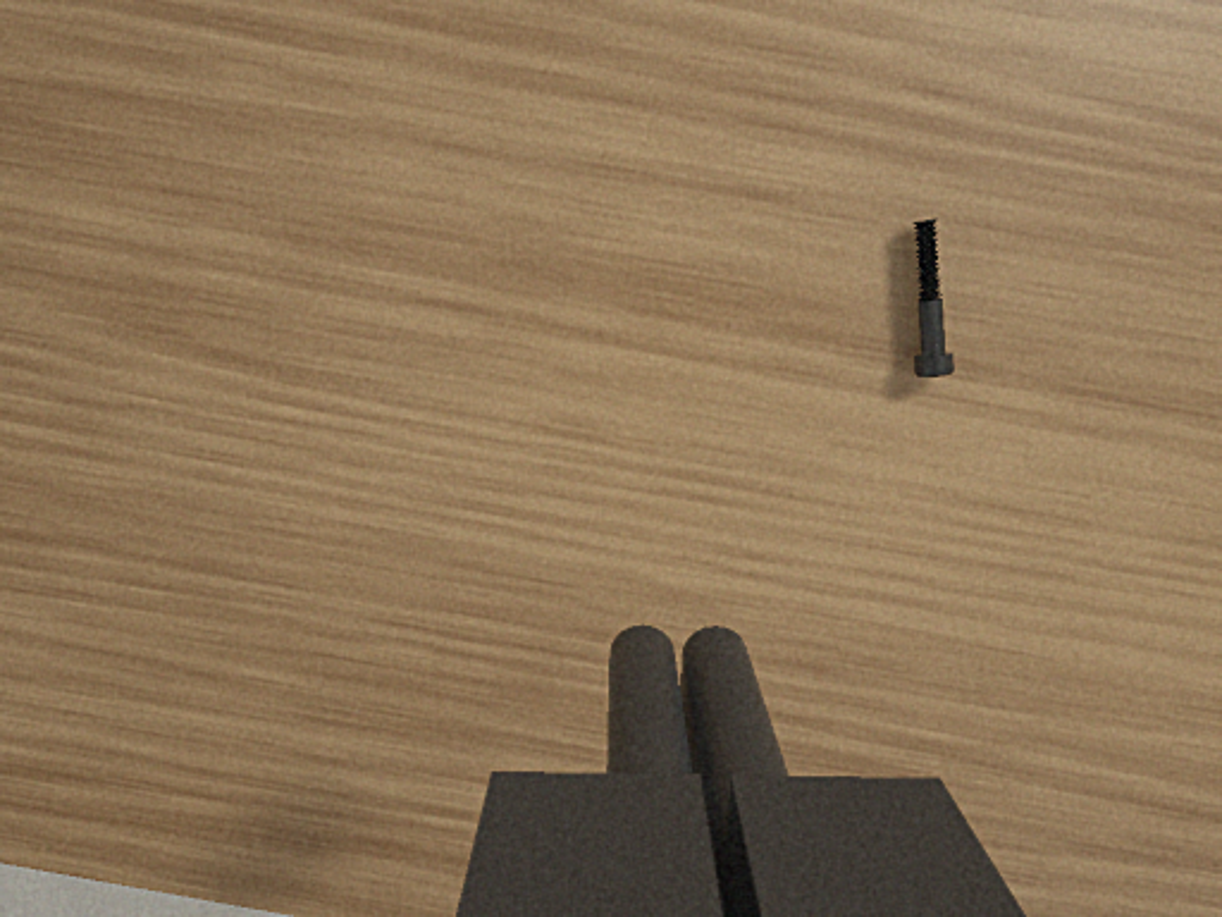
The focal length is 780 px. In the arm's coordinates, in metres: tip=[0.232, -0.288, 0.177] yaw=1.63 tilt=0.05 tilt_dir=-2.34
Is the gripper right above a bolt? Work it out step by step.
Bolt: at (929, 306)
Spot straight below the gripper: (664, 515)
Offset right in the picture ≈ 0.063 m
Offset up in the picture ≈ 0.056 m
Picture right, in the arm's axes = (cos(yaw), sin(yaw)) = (cos(1.63), sin(1.63)) = (-0.059, 0.998)
Picture up, in the arm's axes = (-sin(yaw), cos(yaw)) = (-0.998, -0.059)
Move = offset right × picture right + offset up × picture up = 0.063 × (-0.059, 0.998) + 0.056 × (-0.998, -0.059) = (-0.060, 0.060) m
New position = tip + move = (0.232, -0.288) + (-0.060, 0.060) = (0.172, -0.228) m
Distance to move = √((-0.060)² + 0.060²) = 0.085 m
Lined up (within 0.02 m)? 0.085 ≥ 0.02, so no
